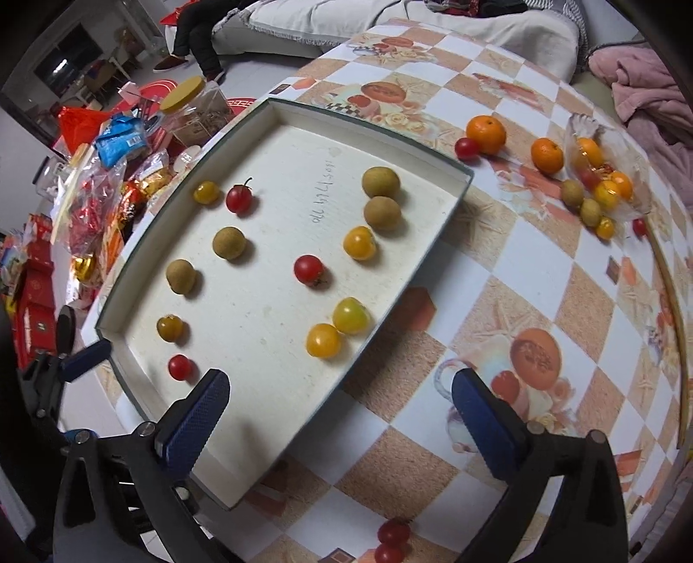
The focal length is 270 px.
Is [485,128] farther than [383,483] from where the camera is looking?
Yes

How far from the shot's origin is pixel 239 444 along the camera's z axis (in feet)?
0.546

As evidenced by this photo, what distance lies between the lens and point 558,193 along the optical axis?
176 millimetres

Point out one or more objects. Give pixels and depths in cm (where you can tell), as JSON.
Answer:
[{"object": "white tray", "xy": [266, 404], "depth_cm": 17.1}, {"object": "red cherry tomato", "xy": [180, 366], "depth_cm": 17.0}, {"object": "glass bowl", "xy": [607, 173]}, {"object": "yellow tomato", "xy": [323, 340], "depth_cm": 15.7}]

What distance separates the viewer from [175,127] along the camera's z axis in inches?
15.17

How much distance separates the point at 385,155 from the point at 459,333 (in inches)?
6.01

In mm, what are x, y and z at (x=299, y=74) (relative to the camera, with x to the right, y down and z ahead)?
(-54, -299, 265)

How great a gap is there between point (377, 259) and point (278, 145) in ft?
0.508

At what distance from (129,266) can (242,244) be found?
12.2cm

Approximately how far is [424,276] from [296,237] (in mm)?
98

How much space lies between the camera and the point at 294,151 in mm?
220

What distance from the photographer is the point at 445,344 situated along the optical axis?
166 millimetres

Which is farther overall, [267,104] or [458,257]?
[267,104]

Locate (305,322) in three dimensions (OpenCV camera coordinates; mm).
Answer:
(-24, 18, 180)

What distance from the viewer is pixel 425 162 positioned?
17.8cm

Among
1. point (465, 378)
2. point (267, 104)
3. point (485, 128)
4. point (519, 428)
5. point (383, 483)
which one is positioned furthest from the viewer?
point (267, 104)

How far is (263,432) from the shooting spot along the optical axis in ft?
0.546

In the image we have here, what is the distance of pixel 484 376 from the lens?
0.157 m
